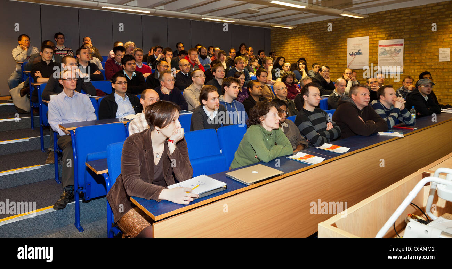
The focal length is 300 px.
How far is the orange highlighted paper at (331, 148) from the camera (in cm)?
262.5
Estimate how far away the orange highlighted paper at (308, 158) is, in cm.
233.0
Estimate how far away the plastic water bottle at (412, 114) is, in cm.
427.7
